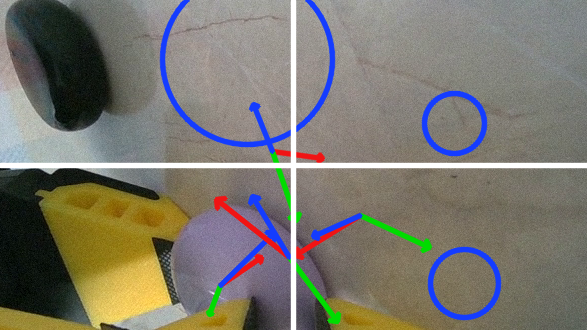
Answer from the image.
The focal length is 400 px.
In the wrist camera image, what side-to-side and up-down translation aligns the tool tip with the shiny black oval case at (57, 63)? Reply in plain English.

77 millimetres to the left and 46 millimetres up in the tool frame.

